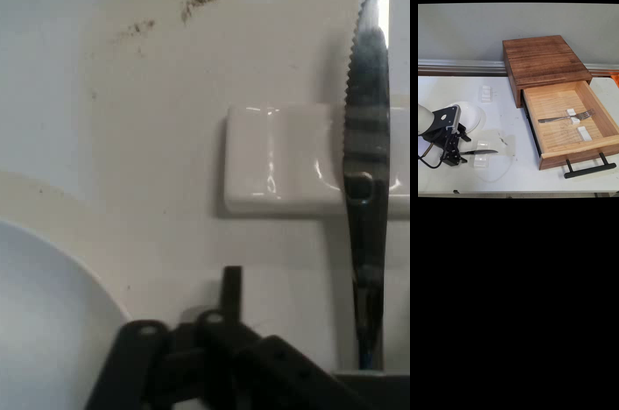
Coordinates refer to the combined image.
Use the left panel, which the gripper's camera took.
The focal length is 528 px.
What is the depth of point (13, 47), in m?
0.231
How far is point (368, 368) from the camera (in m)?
0.198
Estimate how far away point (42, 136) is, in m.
0.224
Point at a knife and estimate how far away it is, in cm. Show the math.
Location: (366, 139)
Edge pixels: (343, 180), (389, 180)
Apparent size = 389 − 343 = 46 px
Actual size ≈ 1.7 cm
Depth = focal length × actual size / apparent size = 528 × 1.7 / 46 = 19.5 cm
